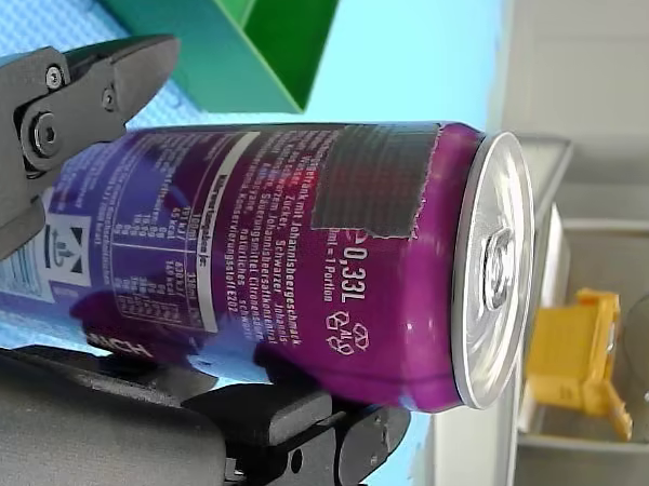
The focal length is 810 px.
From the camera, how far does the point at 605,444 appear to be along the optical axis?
1248 mm

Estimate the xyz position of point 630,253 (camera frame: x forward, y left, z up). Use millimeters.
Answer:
(1297, -550, -24)

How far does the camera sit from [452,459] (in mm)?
1202

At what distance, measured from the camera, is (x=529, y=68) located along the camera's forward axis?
1282 mm

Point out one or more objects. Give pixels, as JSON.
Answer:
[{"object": "tray", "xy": [254, 36]}, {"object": "purple can", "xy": [287, 261]}]

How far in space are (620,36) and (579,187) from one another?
0.29 meters

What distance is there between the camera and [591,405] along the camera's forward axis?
125.2cm

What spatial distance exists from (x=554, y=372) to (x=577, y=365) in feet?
0.13

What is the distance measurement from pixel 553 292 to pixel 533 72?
0.38 m

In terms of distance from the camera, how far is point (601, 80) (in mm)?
1238

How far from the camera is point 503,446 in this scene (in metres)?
1.16

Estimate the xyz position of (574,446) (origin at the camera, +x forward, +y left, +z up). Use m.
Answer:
(1.260, -0.446, -0.368)

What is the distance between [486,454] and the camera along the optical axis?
1179 mm

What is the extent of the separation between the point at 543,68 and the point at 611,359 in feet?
1.72

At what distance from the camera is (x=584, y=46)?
125.5 centimetres
